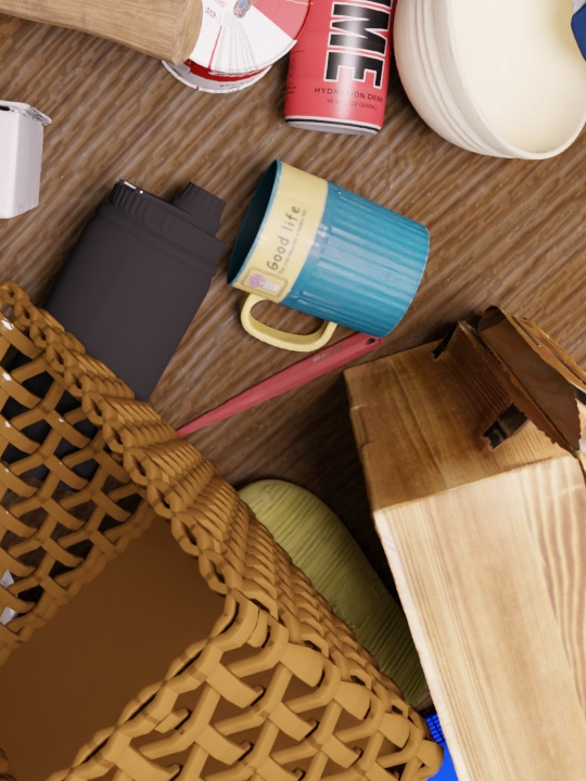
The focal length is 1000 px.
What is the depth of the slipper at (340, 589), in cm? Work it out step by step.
Edges: (250, 482), (431, 701)
Actual size across the line of sight ≈ 19.6 cm
Size in pixels = √((431 − 250)² + (701 − 482)²) = 284 px
Distance = focal length × actual size / size in pixels = 1000 × 19.6 / 284 = 69.0 cm
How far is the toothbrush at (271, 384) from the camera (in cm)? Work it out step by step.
Edges: (177, 431), (376, 337)
Actual size across the line of sight ≈ 15.0 cm
Size in pixels = √((376 − 177)² + (431 − 337)²) = 220 px
Distance = focal length × actual size / size in pixels = 1000 × 15.0 / 220 = 68.2 cm
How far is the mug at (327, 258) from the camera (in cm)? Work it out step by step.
Edges: (241, 221), (415, 294)
Actual size across the line of sight ≈ 12.1 cm
Size in pixels = √((415 − 241)² + (294 − 221)²) = 189 px
Distance = focal length × actual size / size in pixels = 1000 × 12.1 / 189 = 64.0 cm
